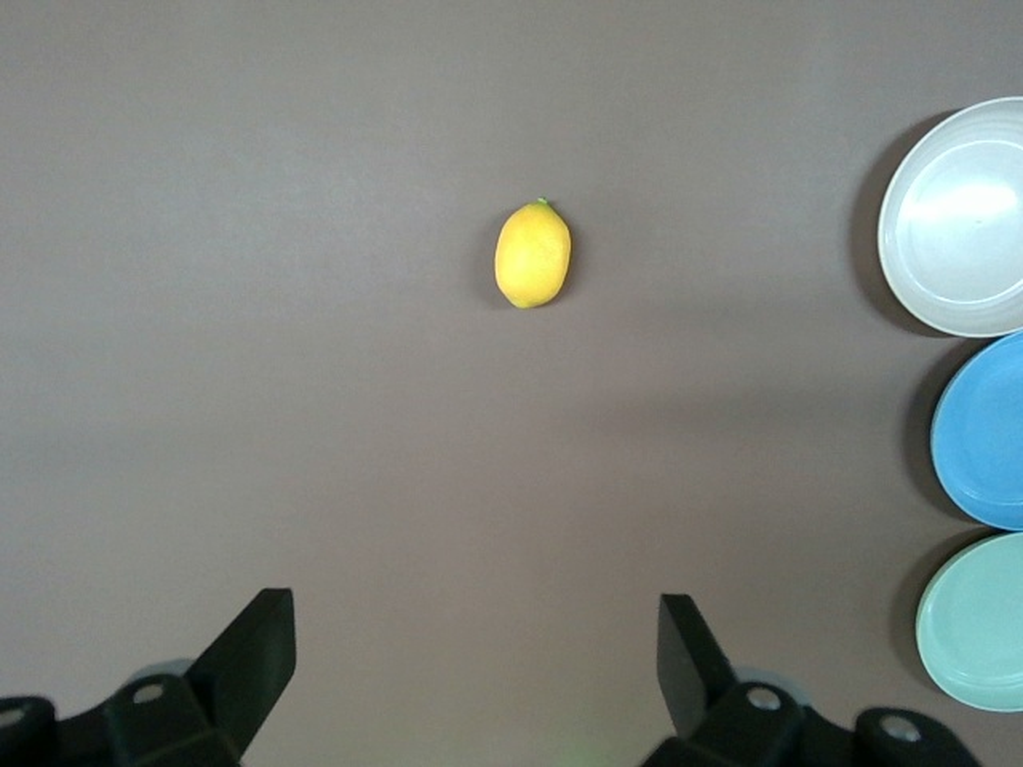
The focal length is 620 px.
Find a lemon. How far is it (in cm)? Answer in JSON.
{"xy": [534, 243], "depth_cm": 50.2}
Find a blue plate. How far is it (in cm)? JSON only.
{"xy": [979, 416], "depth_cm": 57.2}
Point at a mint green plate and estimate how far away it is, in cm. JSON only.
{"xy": [971, 606], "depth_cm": 60.7}
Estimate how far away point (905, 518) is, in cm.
60.4
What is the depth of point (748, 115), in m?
0.532
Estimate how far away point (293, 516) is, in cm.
61.4
